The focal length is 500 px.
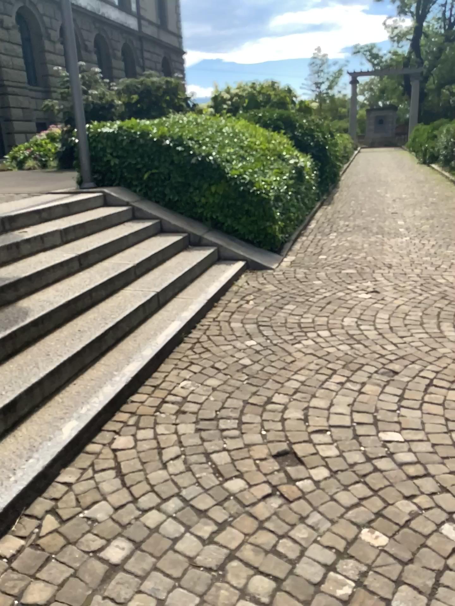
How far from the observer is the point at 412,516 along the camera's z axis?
6.36 feet

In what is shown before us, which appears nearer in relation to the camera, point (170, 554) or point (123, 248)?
point (170, 554)

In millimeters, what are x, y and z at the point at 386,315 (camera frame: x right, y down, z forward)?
(1345, 156, 4176)

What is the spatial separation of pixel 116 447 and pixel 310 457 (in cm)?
94

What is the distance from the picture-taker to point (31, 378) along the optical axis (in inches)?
105

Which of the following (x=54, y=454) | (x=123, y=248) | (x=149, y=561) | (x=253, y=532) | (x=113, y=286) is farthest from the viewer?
(x=123, y=248)

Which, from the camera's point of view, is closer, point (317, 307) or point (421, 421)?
point (421, 421)

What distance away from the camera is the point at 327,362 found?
336 centimetres

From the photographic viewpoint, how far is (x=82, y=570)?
5.71ft

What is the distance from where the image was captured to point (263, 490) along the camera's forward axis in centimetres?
213

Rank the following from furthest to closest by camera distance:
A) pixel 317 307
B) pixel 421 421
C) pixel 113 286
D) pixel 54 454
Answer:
pixel 317 307, pixel 113 286, pixel 421 421, pixel 54 454

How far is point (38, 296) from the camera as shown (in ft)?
11.2

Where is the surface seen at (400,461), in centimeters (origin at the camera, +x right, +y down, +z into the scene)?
(80, 76, 228)

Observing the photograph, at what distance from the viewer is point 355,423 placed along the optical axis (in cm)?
261

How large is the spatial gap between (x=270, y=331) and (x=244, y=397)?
3.57 ft

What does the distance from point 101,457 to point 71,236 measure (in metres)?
2.67

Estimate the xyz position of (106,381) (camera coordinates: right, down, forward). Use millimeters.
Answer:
(-703, 498, 2908)

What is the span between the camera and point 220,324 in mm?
4082

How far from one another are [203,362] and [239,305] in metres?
1.24

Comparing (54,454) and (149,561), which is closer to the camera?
(149,561)

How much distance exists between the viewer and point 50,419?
249 cm

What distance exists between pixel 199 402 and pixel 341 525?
1.16 metres

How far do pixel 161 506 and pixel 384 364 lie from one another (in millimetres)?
1851
